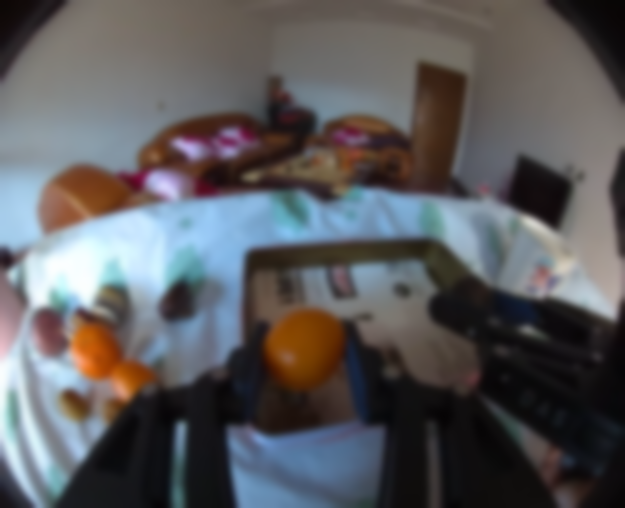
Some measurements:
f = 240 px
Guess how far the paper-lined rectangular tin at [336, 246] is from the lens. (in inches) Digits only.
8.5

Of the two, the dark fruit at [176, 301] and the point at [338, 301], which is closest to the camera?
dark fruit at [176, 301]

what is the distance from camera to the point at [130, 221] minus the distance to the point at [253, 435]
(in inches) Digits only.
4.8

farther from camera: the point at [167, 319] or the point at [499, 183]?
point at [499, 183]

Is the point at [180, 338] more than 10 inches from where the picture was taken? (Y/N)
N

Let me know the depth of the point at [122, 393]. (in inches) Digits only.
4.2

